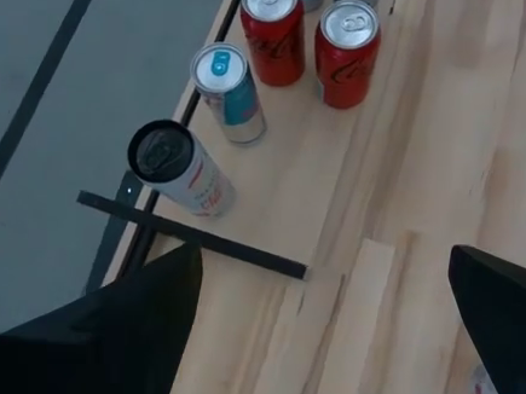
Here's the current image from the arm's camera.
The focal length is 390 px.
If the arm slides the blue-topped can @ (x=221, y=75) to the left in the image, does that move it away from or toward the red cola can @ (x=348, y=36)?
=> Away from.
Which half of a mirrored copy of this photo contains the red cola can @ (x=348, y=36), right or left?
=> Left.
